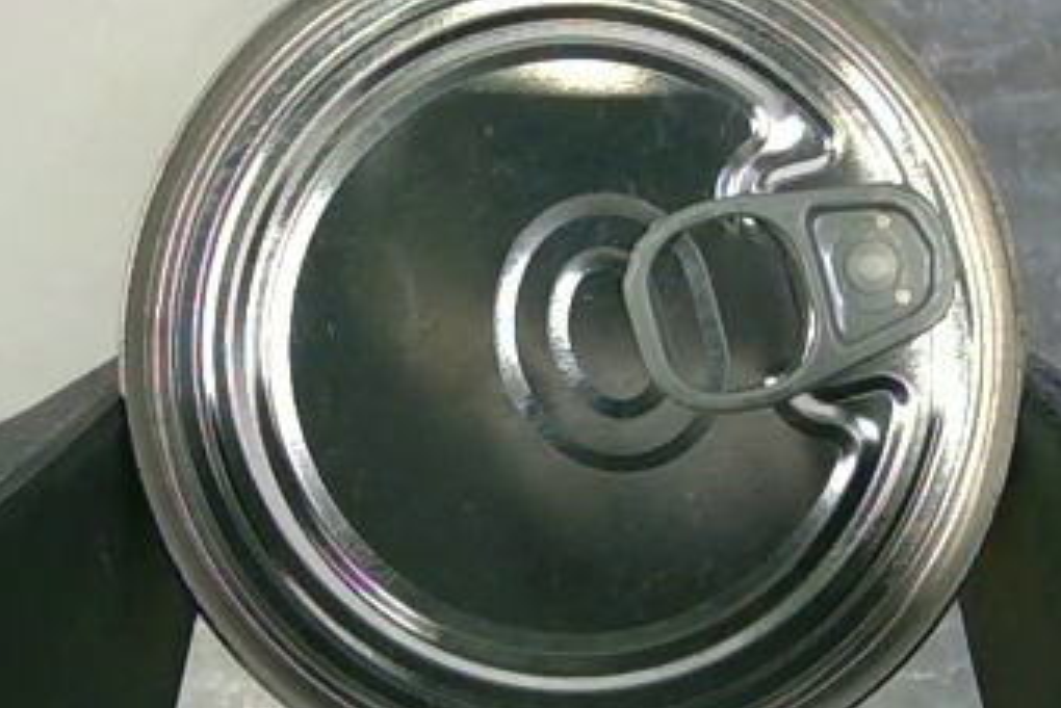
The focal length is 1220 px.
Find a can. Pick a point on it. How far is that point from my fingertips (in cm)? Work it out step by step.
Where the fingertips would meet: pixel (578, 360), depth ~ 14.9 cm
Can: pixel (575, 319), depth ~ 11.8 cm
Forward = object depth - fingertip depth = 11.8 - 14.9 = -3.1 cm
Right of the fingertips ~ 0.0 cm
Down from the fingertips ~ -0.7 cm
Total distance = sqrt(forward**2 + right**2 + down**2) = sqrt((-3.1)**2 + 0.0**2 + (-0.7)**2) = 3.2 cm
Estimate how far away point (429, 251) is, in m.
0.118
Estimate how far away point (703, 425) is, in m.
0.117
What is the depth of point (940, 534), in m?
0.116
